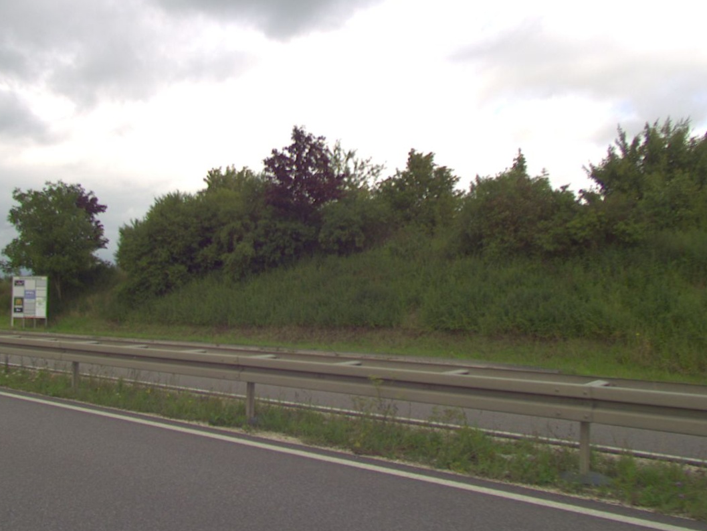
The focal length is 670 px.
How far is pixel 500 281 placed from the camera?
90.0ft

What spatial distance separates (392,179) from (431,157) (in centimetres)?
265

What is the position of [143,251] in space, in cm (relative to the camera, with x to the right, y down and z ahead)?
(-1236, -80, 3811)

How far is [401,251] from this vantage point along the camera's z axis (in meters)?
32.8

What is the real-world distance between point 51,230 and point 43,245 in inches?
44.7

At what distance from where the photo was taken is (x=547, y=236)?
2713cm

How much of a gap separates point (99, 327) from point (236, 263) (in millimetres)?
9809

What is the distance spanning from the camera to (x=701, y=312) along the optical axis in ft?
72.5

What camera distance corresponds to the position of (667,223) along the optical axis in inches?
1209

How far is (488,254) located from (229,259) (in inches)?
554

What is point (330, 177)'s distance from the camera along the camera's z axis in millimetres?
38934

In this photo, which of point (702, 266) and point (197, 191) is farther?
point (197, 191)

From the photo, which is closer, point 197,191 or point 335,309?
point 335,309

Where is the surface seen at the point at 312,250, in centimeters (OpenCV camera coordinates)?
(-233, -78, 3687)

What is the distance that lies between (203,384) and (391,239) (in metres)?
24.5

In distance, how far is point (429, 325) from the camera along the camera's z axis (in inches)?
1065

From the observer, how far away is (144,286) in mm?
38644

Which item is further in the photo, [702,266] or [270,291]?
[270,291]

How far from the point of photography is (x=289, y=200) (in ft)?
125

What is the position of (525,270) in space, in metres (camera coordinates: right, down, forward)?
(6.82, 0.21, 28.01)

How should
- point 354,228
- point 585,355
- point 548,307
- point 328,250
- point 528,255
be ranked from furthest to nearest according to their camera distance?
point 328,250, point 354,228, point 528,255, point 548,307, point 585,355

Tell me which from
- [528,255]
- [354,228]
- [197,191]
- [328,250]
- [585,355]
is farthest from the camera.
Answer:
[197,191]

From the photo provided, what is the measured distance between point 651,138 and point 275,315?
20.1 metres
